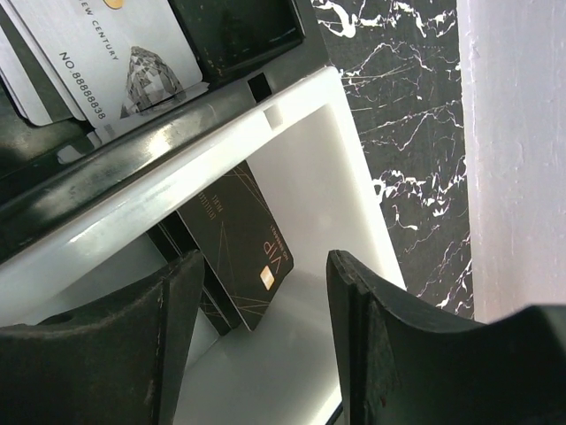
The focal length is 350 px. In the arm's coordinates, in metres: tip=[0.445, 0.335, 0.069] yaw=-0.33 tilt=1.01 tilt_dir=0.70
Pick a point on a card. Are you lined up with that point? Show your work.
Card: pixel (126, 57)
Going straight down, the gripper lands at: (218, 245)
Offset right in the picture ≈ -0.047 m
Offset up in the picture ≈ 0.080 m
Picture right, in the arm's axes = (cos(yaw), sin(yaw)) = (cos(-0.33), sin(-0.33)) = (0.946, -0.324)
Picture up, in the arm's axes = (-sin(yaw), cos(yaw)) = (0.324, 0.946)
Move = offset right * picture right + offset up * picture up = -0.047 * (0.946, -0.324) + 0.080 * (0.324, 0.946) = (-0.019, 0.091) m
New position = tip + move = (0.445, 0.335) + (-0.019, 0.091) = (0.426, 0.426) m
Length of the move = sqrt((-0.019)^2 + 0.091^2) = 0.093 m
Lined up (within 0.02 m)? 0.093 >= 0.02, so no
